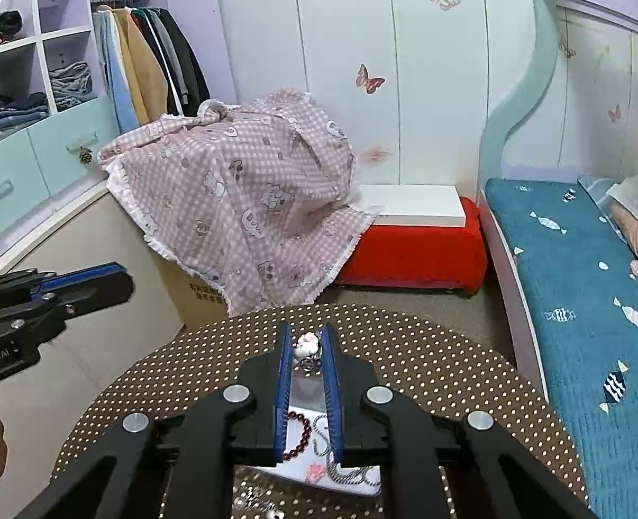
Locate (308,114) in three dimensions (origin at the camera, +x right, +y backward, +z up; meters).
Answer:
(-0.037, -1.130, 0.537)

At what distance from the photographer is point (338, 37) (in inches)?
44.76

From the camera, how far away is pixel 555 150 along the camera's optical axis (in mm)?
1146

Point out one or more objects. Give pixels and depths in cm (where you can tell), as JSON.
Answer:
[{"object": "bracelet", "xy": [300, 436]}, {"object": "table", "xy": [438, 372], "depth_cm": 32.4}, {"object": "silver heart necklace", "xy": [266, 507]}, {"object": "red stool", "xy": [411, 250], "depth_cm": 125.0}, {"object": "small white-and-pink charm ring", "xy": [308, 348]}, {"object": "silver chain", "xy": [339, 477]}]

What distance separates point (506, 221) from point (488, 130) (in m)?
0.44

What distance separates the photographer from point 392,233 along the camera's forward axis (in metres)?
1.23

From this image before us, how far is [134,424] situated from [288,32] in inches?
58.80

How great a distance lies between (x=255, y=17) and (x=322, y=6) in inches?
11.99

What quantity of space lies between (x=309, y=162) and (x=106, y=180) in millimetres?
728

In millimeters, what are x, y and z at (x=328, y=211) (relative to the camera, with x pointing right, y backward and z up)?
(37, -1276, 188)

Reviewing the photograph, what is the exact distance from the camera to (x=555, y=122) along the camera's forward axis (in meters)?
1.07

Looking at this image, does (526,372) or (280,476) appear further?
(526,372)

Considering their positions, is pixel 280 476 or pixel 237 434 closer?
pixel 237 434

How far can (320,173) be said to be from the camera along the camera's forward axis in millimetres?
1152

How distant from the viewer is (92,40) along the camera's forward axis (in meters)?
0.75

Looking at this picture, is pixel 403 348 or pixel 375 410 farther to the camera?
pixel 403 348

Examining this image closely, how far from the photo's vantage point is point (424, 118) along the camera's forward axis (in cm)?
126.9

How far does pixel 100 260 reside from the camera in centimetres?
86.2
